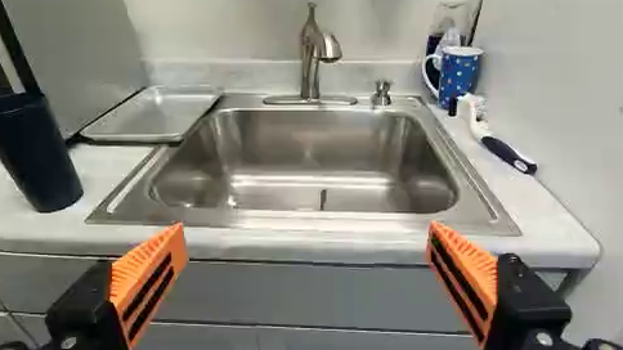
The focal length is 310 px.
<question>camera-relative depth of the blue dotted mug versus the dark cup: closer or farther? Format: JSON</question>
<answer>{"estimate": "farther"}</answer>
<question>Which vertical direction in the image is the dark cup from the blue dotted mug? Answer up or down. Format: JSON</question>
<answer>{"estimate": "down"}</answer>
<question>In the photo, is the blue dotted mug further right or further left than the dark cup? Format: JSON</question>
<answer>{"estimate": "right"}</answer>
